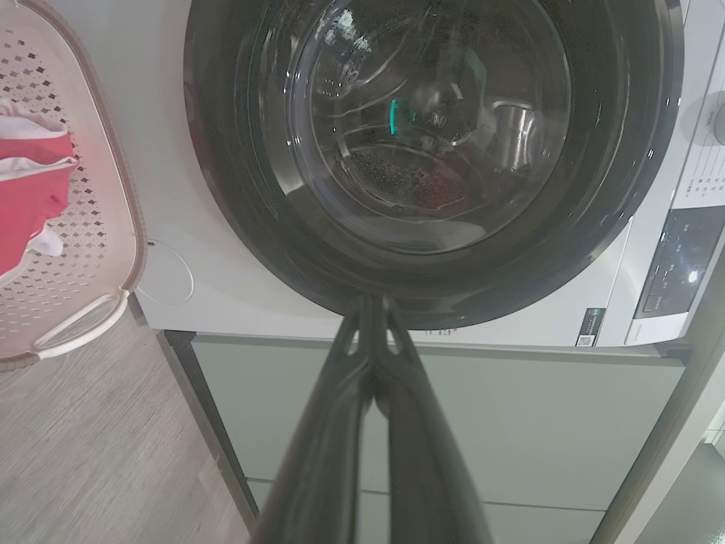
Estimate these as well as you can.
The control panel at (679, 260) or the surface at (152, 503): which one is farther away from the camera?
Answer:
the surface at (152, 503)
At what distance from the camera does the surface at (560, 377) appear, in inches?
Answer:
about 22.3 inches
The black sticker at (590, 327): less than 40 inches from camera? Yes or no?
Answer:
yes
Tell me if the surface at (202, 361) is nearer to the camera than 55 inches. Yes or no?
Answer:
yes
Which is the more faraway one, the surface at (22, 205) or the surface at (291, 268)?
Answer:
the surface at (291, 268)
Compare the depth of the surface at (149, 132) and the surface at (668, 132); which is closer to the camera?
Answer:
the surface at (668, 132)
